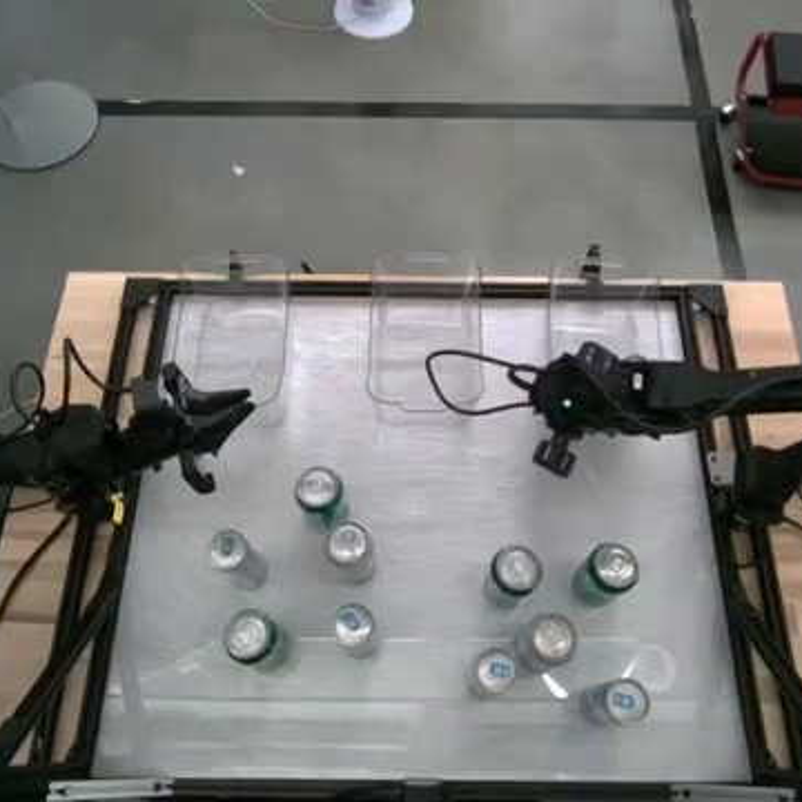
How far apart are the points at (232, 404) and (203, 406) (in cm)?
3.5
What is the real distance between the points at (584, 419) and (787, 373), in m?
0.25
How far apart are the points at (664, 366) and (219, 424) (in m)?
0.52
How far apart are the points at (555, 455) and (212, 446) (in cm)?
43.6
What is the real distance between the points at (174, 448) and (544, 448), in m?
0.47
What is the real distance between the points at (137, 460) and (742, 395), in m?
0.68
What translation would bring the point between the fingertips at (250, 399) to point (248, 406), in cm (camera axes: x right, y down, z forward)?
0.0, 0.8, -1.2
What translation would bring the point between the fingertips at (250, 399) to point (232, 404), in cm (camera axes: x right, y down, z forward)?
-2.4, 0.6, 0.9
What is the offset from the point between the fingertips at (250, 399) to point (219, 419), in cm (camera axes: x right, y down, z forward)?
-3.2, 2.4, -2.4
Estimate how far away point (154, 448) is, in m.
0.85
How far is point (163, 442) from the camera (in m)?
0.84
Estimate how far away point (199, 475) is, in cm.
80.1
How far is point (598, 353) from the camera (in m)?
0.95
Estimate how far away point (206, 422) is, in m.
0.85
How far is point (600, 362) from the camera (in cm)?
94.8
